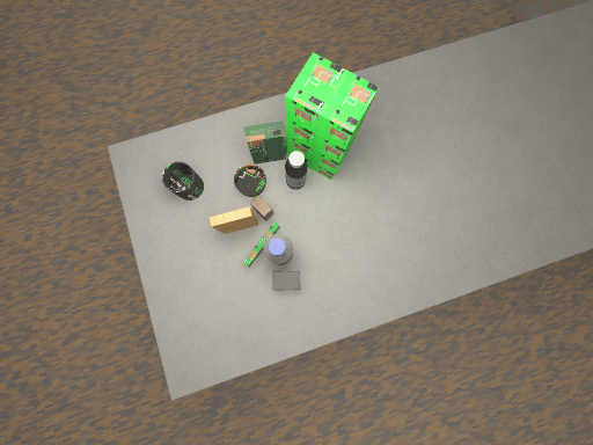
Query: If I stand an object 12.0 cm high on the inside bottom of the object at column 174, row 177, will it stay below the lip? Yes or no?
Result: no
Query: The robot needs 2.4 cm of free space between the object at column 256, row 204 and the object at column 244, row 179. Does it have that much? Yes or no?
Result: no
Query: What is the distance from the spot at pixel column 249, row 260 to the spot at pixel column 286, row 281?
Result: 9.4 cm
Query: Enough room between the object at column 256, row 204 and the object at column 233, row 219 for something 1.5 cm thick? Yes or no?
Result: no
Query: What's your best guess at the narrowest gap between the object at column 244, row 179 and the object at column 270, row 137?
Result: 0.9 cm
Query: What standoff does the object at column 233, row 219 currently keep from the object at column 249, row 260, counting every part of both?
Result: 2.9 cm
